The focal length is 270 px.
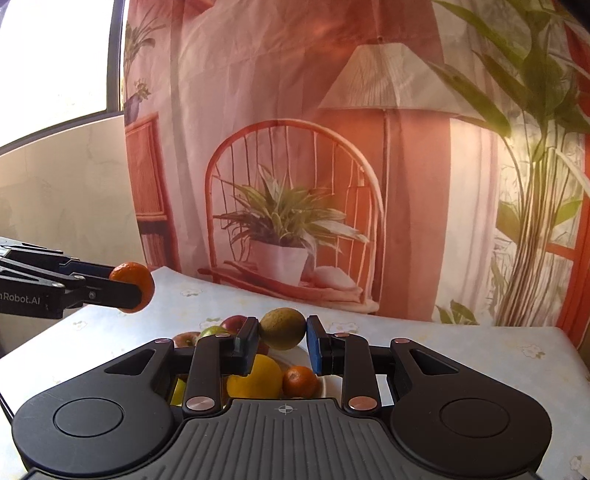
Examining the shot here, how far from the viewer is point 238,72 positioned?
1.519ft

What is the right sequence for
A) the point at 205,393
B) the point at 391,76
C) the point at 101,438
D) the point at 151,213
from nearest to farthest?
1. the point at 101,438
2. the point at 205,393
3. the point at 391,76
4. the point at 151,213

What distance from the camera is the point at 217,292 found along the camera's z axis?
0.529 meters

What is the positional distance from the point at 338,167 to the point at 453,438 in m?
0.462

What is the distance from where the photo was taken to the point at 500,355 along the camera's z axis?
297 mm

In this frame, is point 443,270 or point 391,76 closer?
point 391,76

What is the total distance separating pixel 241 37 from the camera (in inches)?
16.76

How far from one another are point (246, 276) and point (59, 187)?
0.811 metres

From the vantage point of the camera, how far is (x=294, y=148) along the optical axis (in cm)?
47.8

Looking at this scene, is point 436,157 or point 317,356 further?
point 436,157

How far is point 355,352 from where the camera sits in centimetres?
8.3

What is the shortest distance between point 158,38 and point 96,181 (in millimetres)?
573

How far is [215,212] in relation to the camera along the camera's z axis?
0.624 meters

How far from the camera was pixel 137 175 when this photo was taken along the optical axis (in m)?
0.707

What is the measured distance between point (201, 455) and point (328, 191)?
0.474 meters

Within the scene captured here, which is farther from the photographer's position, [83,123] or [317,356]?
[83,123]

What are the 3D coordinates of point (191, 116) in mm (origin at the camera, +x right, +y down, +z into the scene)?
(-214, -326, 551)

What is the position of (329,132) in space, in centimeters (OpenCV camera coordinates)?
(7.7, -21.8, 43.8)

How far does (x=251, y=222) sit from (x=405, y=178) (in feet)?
1.065

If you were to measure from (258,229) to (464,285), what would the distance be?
1.405ft

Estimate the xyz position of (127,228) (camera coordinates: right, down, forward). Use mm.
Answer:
(-614, -116, 946)

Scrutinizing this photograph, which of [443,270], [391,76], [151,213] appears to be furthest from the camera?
[151,213]

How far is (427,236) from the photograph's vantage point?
43.1cm
